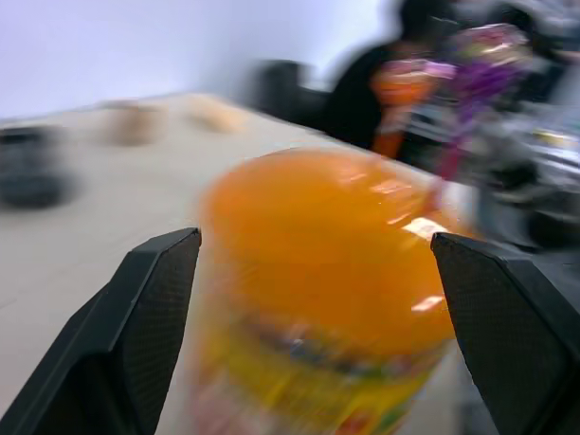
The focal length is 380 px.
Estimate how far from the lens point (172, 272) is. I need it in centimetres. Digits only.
8.0

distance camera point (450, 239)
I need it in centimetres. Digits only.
9.7

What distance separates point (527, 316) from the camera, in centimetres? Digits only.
6.5

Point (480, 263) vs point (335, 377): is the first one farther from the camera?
no

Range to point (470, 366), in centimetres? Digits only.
8.1

